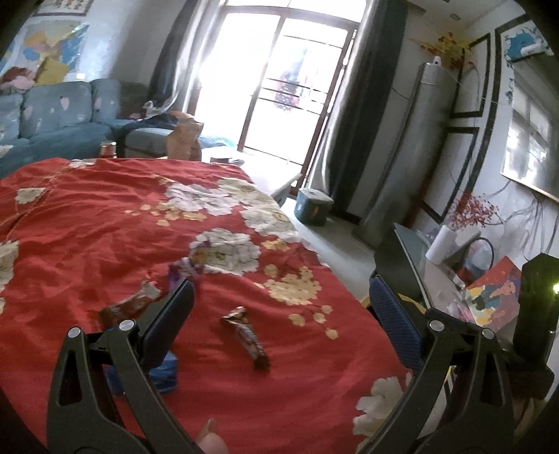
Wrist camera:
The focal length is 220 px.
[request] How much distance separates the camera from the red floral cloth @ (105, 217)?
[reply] ~0.27 metres
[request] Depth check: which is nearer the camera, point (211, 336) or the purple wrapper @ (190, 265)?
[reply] point (211, 336)
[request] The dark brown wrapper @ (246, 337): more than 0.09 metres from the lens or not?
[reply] yep
